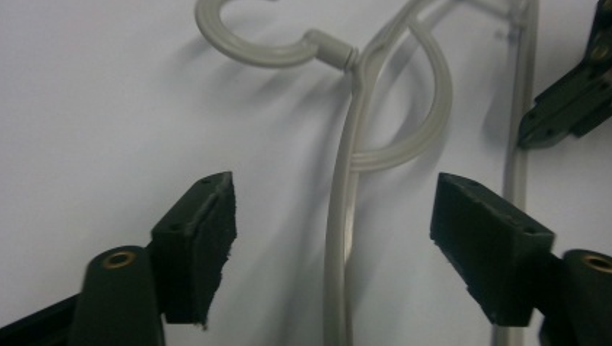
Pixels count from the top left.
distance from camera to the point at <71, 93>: 17.0 centimeters
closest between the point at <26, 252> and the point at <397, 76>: the point at <26, 252>
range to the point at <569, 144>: 18.6 centimeters
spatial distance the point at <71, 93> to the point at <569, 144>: 28.5 centimeters
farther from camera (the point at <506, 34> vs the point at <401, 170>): the point at <506, 34>
